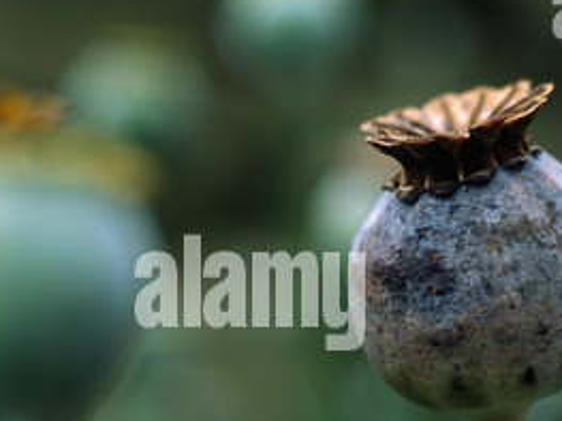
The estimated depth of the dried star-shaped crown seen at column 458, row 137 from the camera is 32.8 cm.
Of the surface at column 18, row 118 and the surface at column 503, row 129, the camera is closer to the surface at column 503, row 129.
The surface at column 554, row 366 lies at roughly 33.4 cm from the camera.
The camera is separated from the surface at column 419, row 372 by 33.5 cm.
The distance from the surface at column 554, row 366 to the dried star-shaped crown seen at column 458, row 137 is 3.9 cm.
